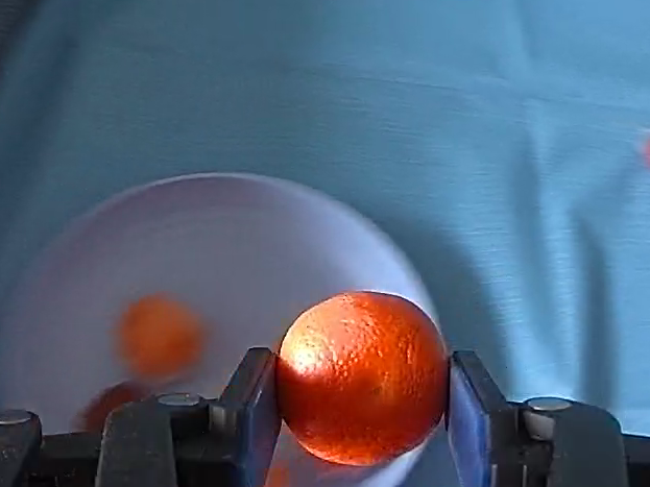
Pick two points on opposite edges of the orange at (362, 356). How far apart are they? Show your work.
Actual span: about 3.2 cm
Endpoints: (362, 292), (362, 464)
Span in pixels = 464 - 292 = 172 px
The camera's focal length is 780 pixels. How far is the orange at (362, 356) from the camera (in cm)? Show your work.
Depth = focal length * actual span / span in pixels = 780 * 3.2 / 172 = 14.5 cm
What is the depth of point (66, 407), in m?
0.32
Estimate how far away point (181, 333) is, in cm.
33.2
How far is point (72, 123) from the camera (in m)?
0.43
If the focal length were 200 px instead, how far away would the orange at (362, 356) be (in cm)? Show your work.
Depth = focal length * actual span / span in pixels = 200 * 3.2 / 172 = 3.7 cm
